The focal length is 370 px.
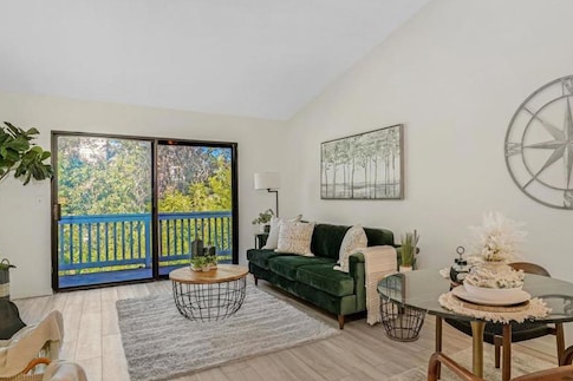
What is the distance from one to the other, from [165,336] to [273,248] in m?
2.05

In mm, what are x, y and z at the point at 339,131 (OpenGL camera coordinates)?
(743, 808, -5069)

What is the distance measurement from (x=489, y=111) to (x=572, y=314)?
2.22 meters

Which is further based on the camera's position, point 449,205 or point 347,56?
point 347,56

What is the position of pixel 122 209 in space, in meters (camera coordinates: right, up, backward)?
(-2.39, -0.29, -5.63)

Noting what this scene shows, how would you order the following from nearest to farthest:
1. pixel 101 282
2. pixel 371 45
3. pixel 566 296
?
1. pixel 566 296
2. pixel 371 45
3. pixel 101 282

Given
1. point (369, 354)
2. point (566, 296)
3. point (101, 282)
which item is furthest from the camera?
point (101, 282)

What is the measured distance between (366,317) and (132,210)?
382 cm

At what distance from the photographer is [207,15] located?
381 cm

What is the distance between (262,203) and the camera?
6215 mm

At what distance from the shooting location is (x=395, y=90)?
13.6 ft

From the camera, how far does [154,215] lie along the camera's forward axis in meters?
5.46

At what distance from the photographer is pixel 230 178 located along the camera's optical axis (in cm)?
606

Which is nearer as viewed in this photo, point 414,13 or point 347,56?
point 414,13

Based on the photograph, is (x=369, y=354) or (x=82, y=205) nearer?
(x=369, y=354)

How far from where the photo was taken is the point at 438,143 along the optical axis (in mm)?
3621

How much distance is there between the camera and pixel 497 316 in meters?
1.40

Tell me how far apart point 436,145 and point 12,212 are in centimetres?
499

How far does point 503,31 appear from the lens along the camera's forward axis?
3044 millimetres

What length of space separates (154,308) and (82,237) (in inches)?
83.7

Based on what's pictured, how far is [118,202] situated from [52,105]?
148cm

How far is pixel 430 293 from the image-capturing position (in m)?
1.76

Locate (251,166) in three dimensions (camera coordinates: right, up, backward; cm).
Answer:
(-56, 38, -616)
